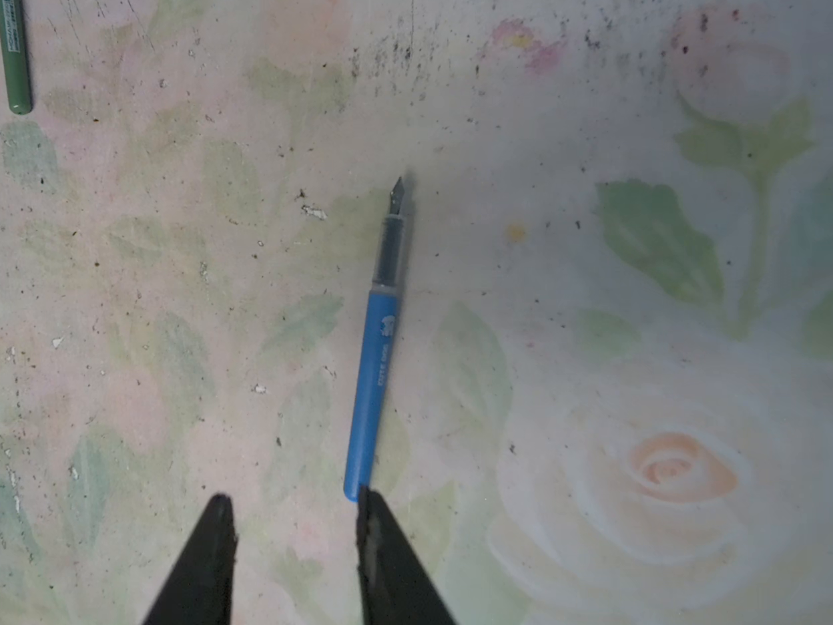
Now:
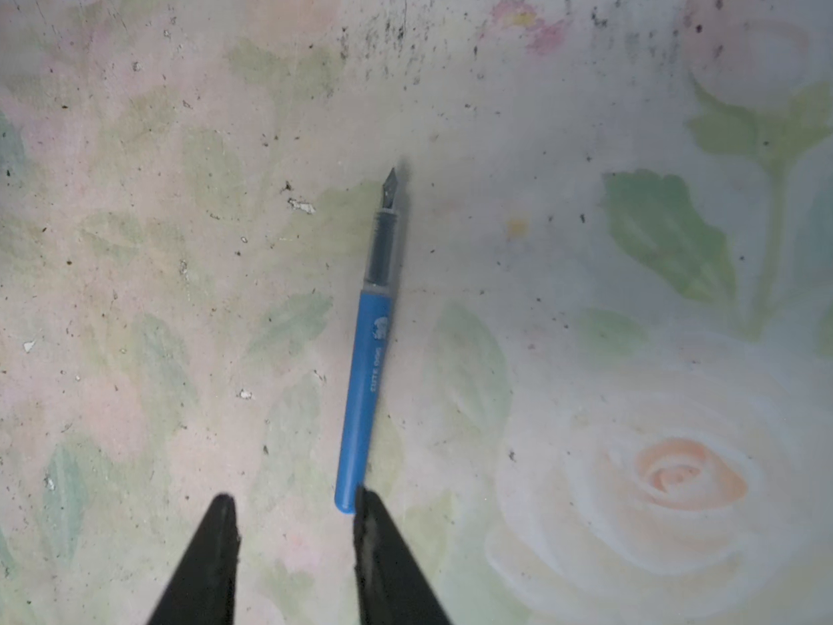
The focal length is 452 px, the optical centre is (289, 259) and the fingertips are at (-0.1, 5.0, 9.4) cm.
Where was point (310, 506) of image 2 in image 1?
[320, 496]
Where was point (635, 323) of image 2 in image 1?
[628, 323]
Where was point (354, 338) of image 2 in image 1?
[363, 336]
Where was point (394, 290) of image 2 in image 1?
[400, 291]
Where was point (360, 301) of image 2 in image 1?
[369, 301]
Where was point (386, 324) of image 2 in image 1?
[393, 322]
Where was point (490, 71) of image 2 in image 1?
[490, 88]
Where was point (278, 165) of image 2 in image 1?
[293, 175]
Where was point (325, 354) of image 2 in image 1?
[335, 351]
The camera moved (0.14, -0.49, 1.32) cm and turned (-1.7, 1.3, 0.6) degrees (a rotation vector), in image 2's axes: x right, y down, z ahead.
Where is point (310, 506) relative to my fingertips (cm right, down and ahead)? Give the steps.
In image 1: (320, 496)
Lens distortion: small
Without the rotation = (320, 496) rotated by (1.7, -1.3, -0.6) degrees = (312, 479)
Disparity in y = 479 − 506 = -27 px
Pixels from centre = 479 − 259 = 220 px
Depth = (focal length × move down − pixels from centre × move ahead) ÷ disparity = (452 × (-0.49) − 220 × 1.32) ÷ (-27) = (-221.48 − 290.4) ÷ (-27) = -511.88 ÷ (-27) = 19.0 cm
Right of the camera ≈ 0.9 cm
Down from the camera ≈ 9.8 cm
From the fingertips = (right, down, depth) − fingertips = (0.9, 9.8, 19.0) − (-0.1, 5.0, 9.4) = (1.0, 4.8, 9.6) cm
Between the fingers? no
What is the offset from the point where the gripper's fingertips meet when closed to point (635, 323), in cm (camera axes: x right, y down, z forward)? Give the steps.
In image 1: (628, 323)
Lens distortion: small
Without the rotation = (628, 323) rotated by (1.7, -1.3, -0.6) degrees = (612, 305)
Disparity in x = 612 − 635 = -23 px
Pixels from centre = 612 − 289 = 323 px
Depth = (focal length × move right − pixels from centre × move ahead) ÷ disparity = (452 × 0.14 − 323 × 1.32) ÷ (-23) = (63.28 − 426.36) ÷ (-23) = -363.08 ÷ (-23) = 15.8 cm
Right of the camera = (x − centre x) × depth ÷ focal length = (635 − 289) × 15.8 ÷ 452 = 12.1 cm
Down from the camera = (y − centre y) × depth ÷ focal length = (323 − 259) × 15.8 ÷ 452 = 2.2 cm
From the fingertips = (right, down, depth) − fingertips = (12.1, 2.2, 15.8) − (-0.1, 5.0, 9.4) = (12.2, -2.8, 6.4) cm
Between the fingers? no
